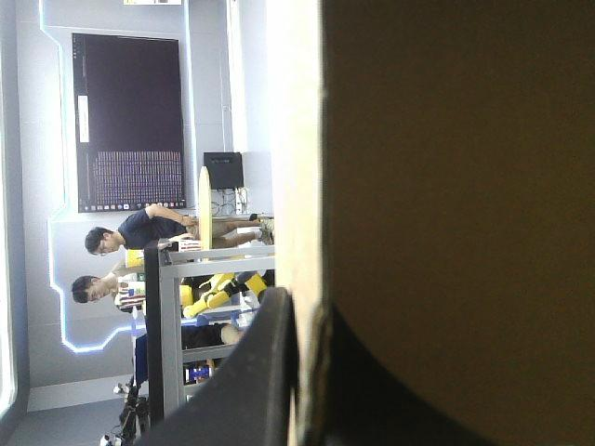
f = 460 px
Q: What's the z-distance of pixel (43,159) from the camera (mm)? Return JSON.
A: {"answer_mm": 4201}
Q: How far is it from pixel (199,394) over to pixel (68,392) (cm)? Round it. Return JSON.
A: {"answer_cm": 502}
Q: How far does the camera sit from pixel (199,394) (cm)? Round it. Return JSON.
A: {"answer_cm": 7}
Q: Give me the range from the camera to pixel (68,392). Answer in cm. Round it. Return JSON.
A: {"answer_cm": 430}
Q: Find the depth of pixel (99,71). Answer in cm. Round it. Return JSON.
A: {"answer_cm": 427}
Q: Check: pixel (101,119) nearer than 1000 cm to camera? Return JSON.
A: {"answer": true}
